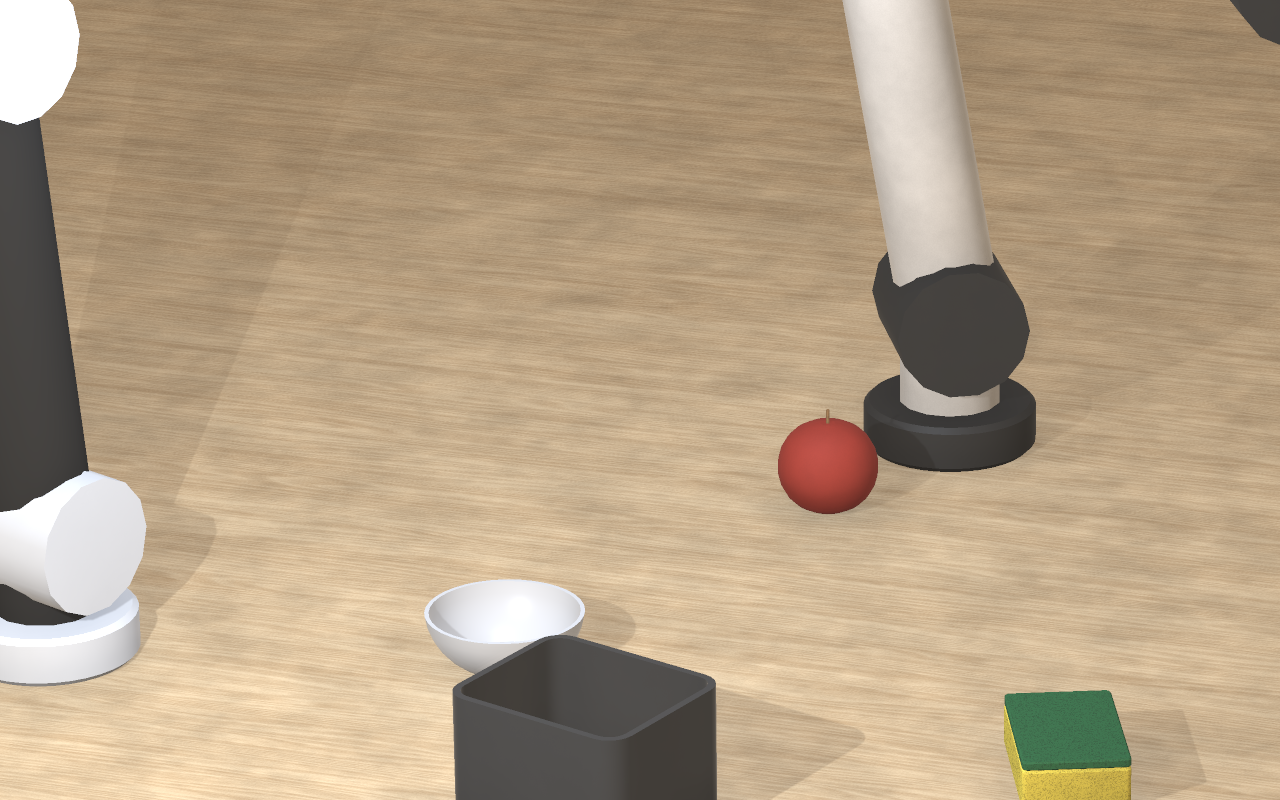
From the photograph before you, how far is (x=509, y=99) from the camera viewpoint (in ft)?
16.72

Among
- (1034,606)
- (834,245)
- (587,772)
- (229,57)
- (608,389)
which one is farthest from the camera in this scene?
(229,57)

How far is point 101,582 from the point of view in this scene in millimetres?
3955

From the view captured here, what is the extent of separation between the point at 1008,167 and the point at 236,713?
4.034 ft

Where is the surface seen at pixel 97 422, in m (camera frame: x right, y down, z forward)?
(-0.410, 0.017, 4.402)

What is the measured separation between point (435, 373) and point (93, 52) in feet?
2.86

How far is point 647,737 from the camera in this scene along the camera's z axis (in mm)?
3673

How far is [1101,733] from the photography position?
3777 millimetres

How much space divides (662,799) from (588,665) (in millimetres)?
133

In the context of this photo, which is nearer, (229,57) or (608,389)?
(608,389)

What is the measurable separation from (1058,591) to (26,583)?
72.3 cm

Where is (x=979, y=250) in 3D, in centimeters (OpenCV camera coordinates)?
(24.8, -10.9, 426.1)

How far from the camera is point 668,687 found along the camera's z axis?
147.98 inches

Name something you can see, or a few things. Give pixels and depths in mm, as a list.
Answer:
- bowl (499, 619): 4009 mm

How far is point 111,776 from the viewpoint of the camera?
381.9 cm

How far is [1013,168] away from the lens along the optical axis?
16.108 feet

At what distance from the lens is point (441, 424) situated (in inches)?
172.75

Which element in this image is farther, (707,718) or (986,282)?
(986,282)
